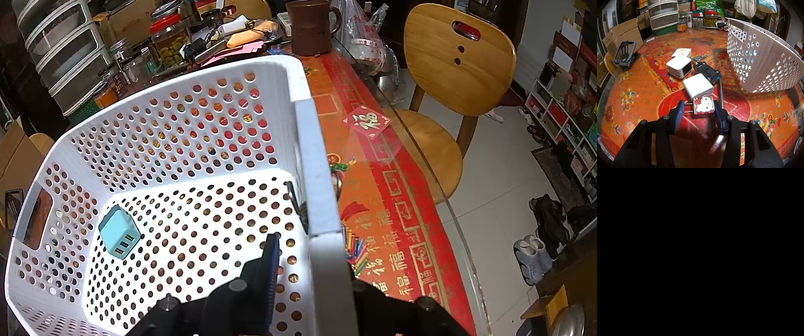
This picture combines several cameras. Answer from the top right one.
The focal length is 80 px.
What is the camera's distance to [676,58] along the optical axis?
0.613 ft

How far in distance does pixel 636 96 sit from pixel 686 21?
0.604 meters

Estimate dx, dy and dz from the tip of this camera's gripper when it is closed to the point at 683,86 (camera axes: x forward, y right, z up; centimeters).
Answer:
(4.5, -3.2, 2.3)

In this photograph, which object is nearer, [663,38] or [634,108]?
[634,108]

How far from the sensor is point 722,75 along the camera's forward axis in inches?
7.73

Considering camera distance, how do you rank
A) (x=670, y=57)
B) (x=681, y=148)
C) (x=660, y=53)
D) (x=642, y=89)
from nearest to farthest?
(x=681, y=148) → (x=642, y=89) → (x=670, y=57) → (x=660, y=53)

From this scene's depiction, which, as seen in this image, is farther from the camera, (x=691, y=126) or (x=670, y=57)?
(x=670, y=57)

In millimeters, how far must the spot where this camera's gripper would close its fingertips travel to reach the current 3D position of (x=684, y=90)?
52

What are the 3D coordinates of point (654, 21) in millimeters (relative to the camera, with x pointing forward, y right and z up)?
(405, -330, 457)

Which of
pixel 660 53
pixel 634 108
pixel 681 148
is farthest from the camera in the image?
pixel 660 53

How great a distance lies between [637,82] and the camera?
0.190 metres

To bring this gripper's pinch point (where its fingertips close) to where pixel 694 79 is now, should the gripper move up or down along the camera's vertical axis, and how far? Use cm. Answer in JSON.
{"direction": "up", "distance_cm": 3.9}

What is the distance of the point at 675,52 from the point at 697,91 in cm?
15.8

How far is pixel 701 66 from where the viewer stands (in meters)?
0.178

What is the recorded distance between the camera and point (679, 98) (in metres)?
0.156

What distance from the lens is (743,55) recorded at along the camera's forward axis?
0.421ft

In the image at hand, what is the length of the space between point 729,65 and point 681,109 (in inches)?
7.27

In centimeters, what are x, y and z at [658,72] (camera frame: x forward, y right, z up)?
(21.1, -11.6, 2.6)

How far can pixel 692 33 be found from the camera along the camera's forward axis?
0.436m

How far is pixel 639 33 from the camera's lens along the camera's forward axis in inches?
12.84

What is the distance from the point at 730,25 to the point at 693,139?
0.848ft

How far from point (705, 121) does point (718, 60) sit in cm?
18.3

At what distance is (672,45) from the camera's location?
327mm

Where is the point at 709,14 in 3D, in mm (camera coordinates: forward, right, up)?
(444, 90, 512)

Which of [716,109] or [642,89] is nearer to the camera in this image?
[716,109]

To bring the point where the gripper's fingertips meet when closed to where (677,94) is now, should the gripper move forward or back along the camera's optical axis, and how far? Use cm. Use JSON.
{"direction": "forward", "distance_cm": 3.2}
